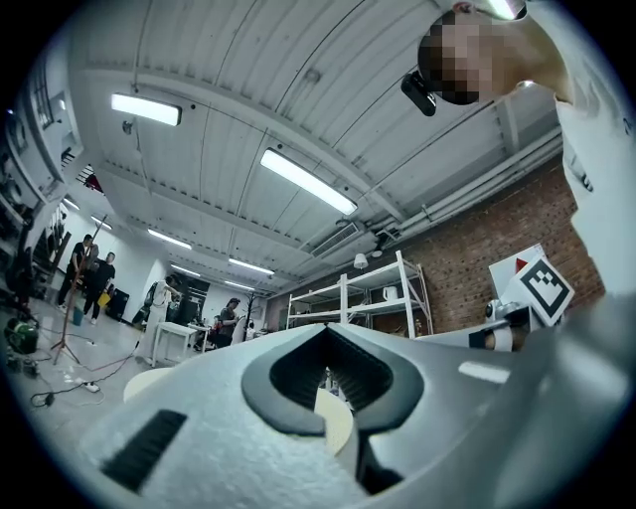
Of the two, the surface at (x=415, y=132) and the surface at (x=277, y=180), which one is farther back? The surface at (x=277, y=180).
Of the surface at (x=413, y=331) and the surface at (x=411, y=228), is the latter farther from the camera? Yep.
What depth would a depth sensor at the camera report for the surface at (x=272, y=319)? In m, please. Roughly 5.31 metres.
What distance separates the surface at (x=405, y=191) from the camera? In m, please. Roughly 2.02 metres.
